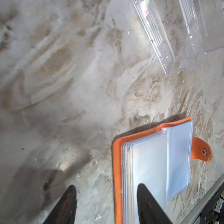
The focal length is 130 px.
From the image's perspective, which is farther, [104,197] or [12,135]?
[104,197]

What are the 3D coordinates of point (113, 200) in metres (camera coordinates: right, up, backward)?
(0.002, -0.081, -0.130)

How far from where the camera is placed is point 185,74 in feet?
0.662

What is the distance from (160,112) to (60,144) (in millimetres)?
124

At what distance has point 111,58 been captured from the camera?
115 mm

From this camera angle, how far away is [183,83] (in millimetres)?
199

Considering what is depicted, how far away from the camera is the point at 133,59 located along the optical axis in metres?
0.131

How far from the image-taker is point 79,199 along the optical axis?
0.106 m

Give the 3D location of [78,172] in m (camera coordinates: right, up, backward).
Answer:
(-0.027, -0.044, -0.103)

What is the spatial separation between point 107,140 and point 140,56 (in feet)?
0.274

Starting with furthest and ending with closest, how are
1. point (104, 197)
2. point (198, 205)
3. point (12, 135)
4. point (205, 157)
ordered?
point (198, 205), point (205, 157), point (104, 197), point (12, 135)

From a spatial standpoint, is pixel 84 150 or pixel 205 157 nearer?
pixel 84 150

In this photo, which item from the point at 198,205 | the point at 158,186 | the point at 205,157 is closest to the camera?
the point at 158,186

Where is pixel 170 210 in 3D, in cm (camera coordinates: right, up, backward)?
(9.2, -14.5, -21.2)

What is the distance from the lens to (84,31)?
0.098 m

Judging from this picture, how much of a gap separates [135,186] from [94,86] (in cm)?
9.6

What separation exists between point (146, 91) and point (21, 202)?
13.6 cm

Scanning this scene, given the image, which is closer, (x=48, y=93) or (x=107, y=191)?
(x=48, y=93)

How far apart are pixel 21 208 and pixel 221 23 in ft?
0.745

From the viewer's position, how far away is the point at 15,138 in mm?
76

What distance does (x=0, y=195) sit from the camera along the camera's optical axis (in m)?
0.073

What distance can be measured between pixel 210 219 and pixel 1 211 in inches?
17.39

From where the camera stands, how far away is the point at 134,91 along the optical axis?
0.136 m
